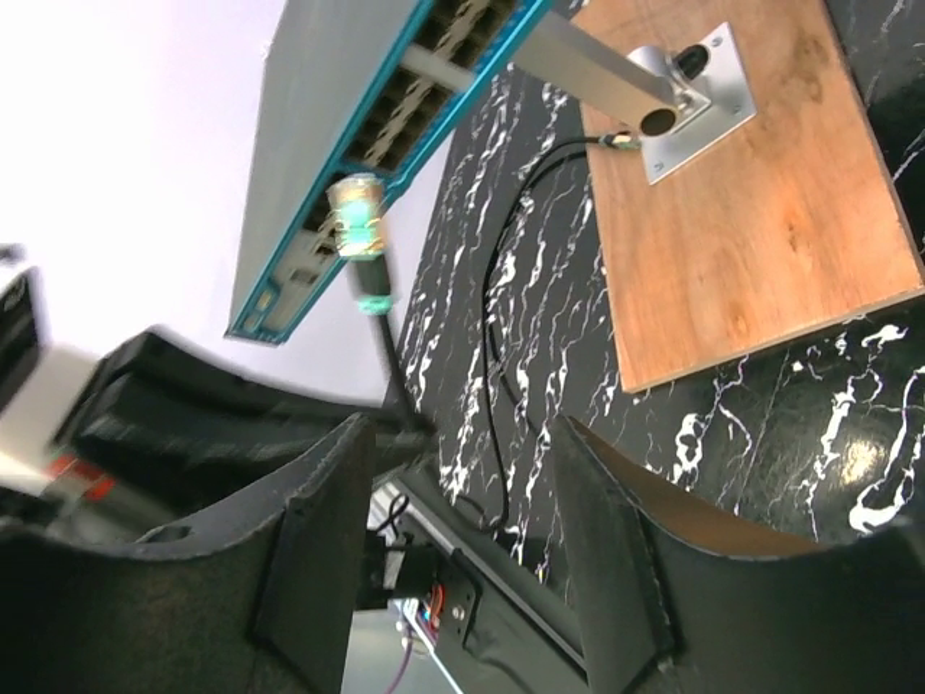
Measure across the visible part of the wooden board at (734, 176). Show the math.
Real span ~ 24.1 cm
Opposite edges: (594, 198), (880, 155)
Span in pixels = sqrt((880 - 594)**2 + (198 - 155)**2) = 289 px
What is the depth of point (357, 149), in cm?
25.9
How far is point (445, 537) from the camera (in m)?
0.69
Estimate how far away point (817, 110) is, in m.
0.39
